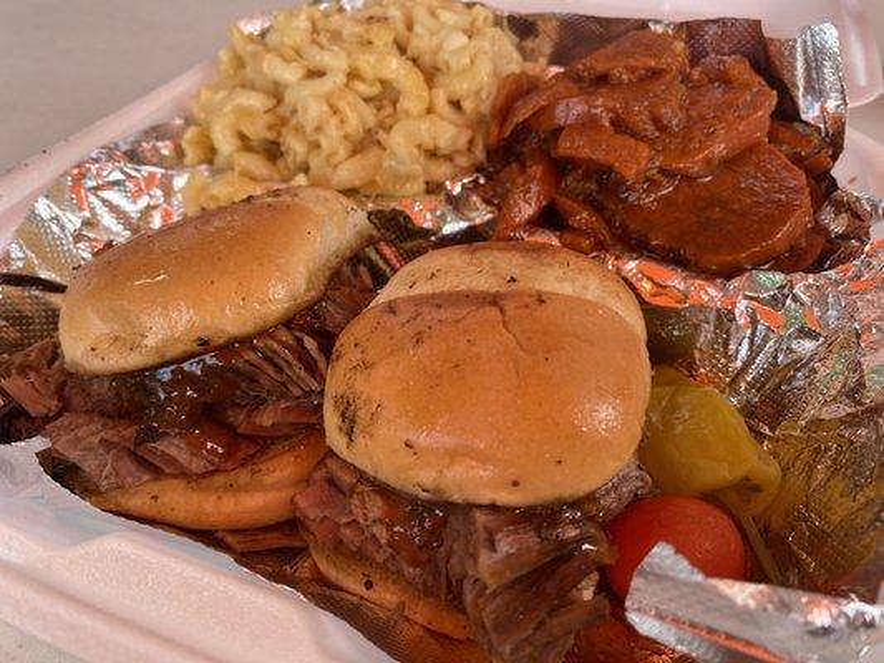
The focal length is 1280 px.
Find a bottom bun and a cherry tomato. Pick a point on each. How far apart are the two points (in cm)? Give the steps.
Bottom bun: pixel (223, 491), depth: about 28.9 cm
Cherry tomato: pixel (680, 534), depth: about 26.6 cm
Difference across the image: about 9.9 cm
Depth difference = 28.9 - 26.6 = 2.3 cm
Distance = sqrt(difference across the image^2 + depth difference^2) = sqrt(9.9^2 + 2.3^2) = 10.2 cm
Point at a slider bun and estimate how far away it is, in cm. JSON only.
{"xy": [493, 390], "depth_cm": 25.2}
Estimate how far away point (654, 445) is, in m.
0.288
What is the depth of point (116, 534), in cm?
27.9
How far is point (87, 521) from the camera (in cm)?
28.7
